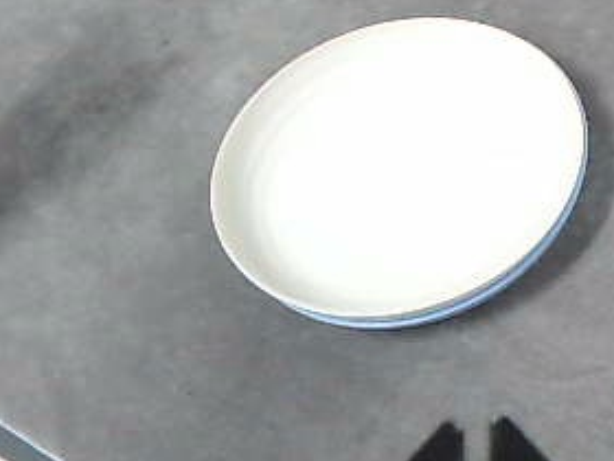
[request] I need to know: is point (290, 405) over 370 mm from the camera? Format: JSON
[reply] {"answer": true}
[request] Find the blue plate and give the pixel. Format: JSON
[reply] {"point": [509, 268]}
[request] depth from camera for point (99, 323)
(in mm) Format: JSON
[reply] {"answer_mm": 576}
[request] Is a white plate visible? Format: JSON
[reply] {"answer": true}
